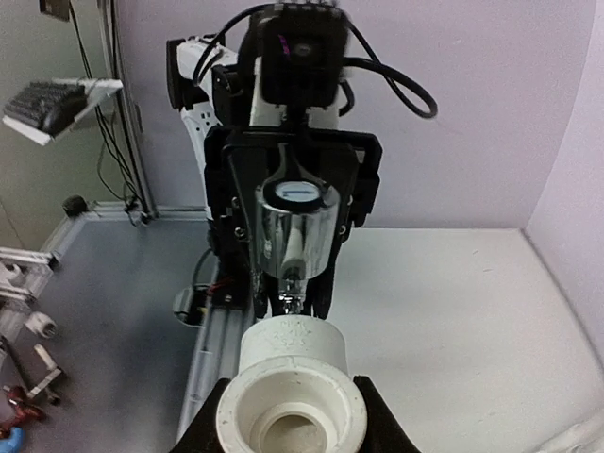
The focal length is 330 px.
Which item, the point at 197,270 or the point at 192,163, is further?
the point at 192,163

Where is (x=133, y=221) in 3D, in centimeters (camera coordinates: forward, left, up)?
(82.3, 44.4, 1.7)

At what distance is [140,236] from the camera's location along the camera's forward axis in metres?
0.772

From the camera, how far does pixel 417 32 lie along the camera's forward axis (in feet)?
1.720

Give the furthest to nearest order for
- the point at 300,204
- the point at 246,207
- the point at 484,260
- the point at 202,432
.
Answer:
the point at 484,260 > the point at 246,207 > the point at 300,204 > the point at 202,432

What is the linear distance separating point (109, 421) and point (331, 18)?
582 mm

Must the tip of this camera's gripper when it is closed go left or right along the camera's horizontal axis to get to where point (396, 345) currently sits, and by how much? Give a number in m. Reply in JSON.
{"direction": "right", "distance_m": 0.170}

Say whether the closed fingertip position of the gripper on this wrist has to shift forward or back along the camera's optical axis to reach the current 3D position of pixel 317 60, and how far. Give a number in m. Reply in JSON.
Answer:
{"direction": "forward", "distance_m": 0.028}

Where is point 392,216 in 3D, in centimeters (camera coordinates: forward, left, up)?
(79.9, -24.6, 2.7)

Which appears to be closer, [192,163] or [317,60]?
[317,60]

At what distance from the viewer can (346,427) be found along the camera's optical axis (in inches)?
2.65

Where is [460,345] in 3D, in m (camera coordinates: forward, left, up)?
(0.489, -0.286, -0.205)

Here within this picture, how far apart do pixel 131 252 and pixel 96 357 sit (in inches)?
11.58

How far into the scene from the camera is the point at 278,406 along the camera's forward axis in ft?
0.252

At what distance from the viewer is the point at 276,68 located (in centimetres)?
12.3

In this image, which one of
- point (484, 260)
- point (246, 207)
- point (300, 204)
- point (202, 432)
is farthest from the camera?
point (484, 260)

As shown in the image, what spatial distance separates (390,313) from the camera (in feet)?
1.843

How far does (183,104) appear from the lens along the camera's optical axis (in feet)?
1.545

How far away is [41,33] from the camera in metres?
0.638

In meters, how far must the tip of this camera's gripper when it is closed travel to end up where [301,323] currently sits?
0.022

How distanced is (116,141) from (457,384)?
846mm

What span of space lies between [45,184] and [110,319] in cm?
94.2

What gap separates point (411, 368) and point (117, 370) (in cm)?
50.1

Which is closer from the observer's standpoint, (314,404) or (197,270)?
(314,404)

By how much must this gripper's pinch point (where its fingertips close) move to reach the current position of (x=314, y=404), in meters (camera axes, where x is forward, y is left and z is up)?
(-0.018, -0.003, 0.005)

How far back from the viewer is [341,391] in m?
0.071

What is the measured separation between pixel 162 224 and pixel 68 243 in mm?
300
